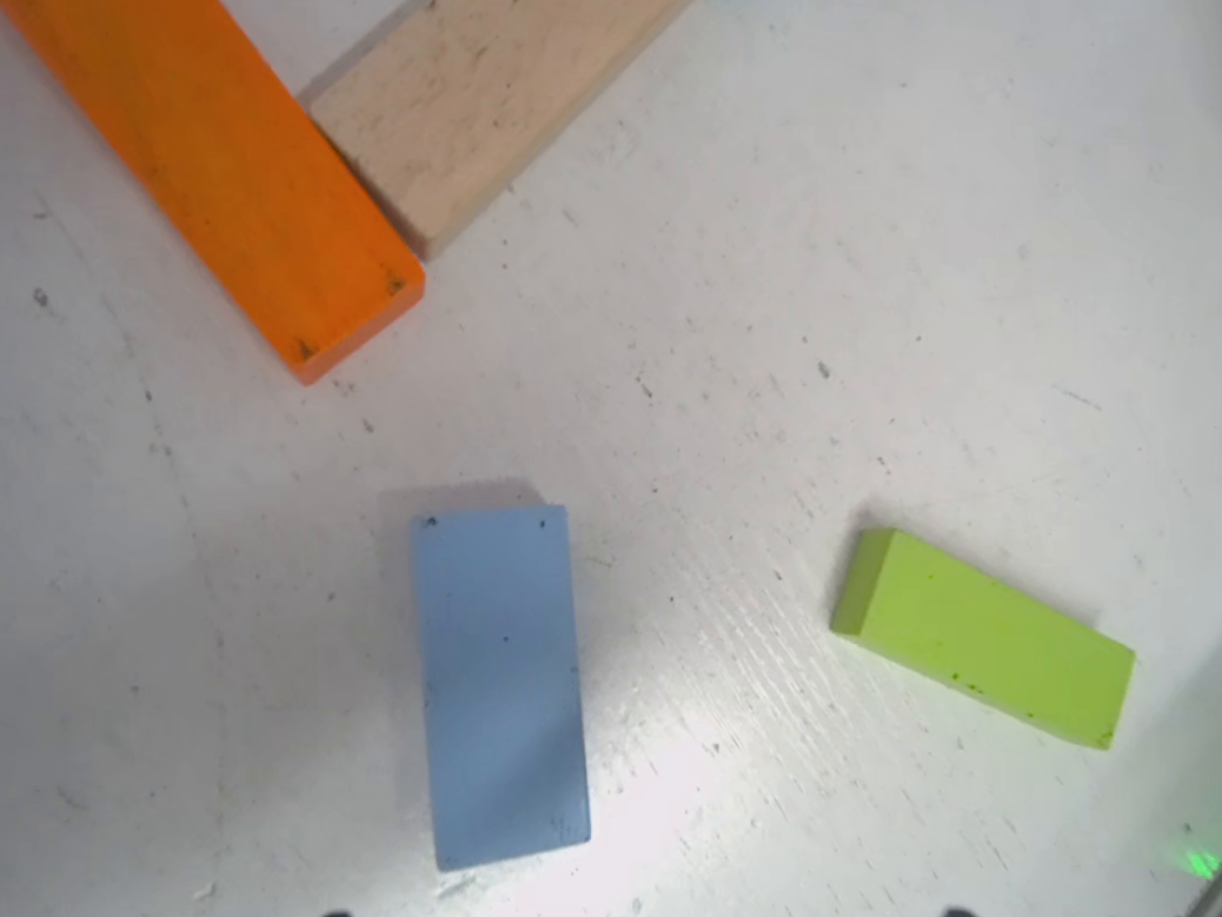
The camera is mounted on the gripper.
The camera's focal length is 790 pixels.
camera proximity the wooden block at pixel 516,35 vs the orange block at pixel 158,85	orange block
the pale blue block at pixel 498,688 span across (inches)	1.2
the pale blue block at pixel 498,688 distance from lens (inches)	5.8
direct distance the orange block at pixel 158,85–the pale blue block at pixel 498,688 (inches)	4.4
